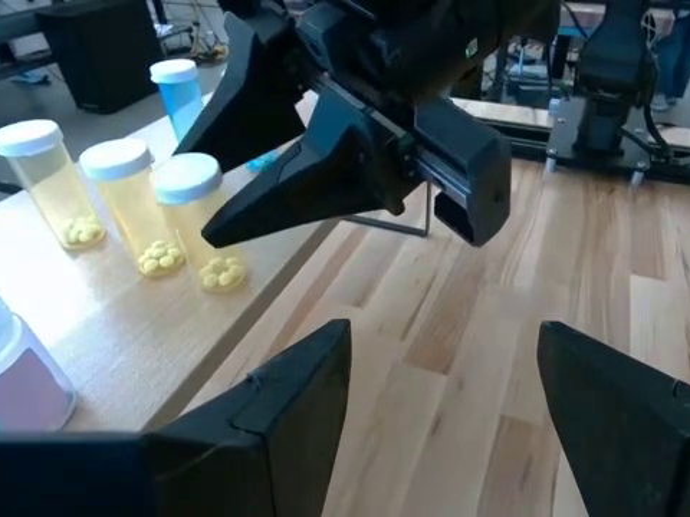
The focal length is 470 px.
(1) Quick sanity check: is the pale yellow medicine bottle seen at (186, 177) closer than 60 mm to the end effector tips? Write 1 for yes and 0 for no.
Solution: 0
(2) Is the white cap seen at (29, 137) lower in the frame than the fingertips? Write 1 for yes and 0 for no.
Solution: 0.
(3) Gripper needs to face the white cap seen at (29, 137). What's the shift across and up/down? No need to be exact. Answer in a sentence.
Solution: Go 186 mm left and 37 mm up.
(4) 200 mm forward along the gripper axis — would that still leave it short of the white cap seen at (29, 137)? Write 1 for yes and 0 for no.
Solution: 0
